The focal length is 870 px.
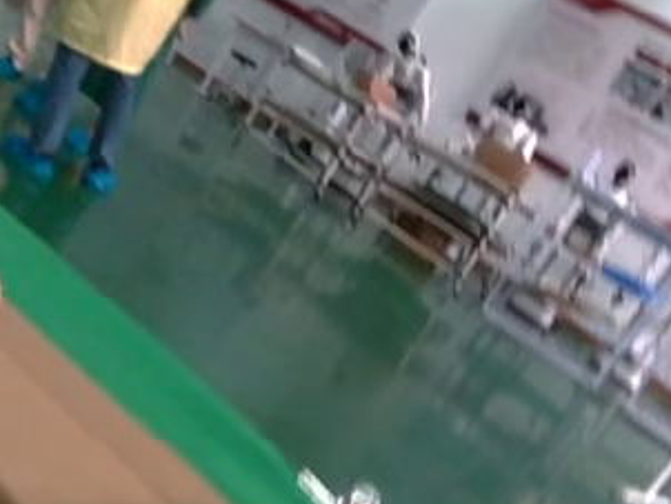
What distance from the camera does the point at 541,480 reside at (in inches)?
126.04

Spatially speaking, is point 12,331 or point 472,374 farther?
point 472,374

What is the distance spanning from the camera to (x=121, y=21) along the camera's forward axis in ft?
9.760

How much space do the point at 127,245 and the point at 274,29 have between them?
3.364m

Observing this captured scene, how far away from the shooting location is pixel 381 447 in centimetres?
275.7

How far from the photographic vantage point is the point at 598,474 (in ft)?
11.885

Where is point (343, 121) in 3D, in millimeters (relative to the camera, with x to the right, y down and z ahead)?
(46, -885, 5930)

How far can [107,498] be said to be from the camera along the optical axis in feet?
1.592

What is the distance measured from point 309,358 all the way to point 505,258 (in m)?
2.566

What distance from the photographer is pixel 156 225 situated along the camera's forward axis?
3592mm

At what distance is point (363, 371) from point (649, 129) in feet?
10.001

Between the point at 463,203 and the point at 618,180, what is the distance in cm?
94.4

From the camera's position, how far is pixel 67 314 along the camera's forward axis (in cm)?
70.4

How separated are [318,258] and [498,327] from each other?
1300 millimetres

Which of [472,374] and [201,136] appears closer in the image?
[472,374]

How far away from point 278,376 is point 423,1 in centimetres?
383.7

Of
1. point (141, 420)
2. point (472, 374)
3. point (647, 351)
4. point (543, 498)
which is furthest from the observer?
point (647, 351)

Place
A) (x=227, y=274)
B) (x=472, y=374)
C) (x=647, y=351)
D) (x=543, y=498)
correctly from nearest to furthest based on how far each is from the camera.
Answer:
(x=543, y=498), (x=227, y=274), (x=472, y=374), (x=647, y=351)

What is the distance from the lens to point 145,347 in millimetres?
730

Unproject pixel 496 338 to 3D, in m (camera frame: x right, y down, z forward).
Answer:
(0.865, 0.470, 4.759)

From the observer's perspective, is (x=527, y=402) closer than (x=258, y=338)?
No

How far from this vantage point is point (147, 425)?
0.616m

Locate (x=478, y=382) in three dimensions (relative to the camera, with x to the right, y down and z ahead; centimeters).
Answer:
(63.0, 58.1, 388.6)
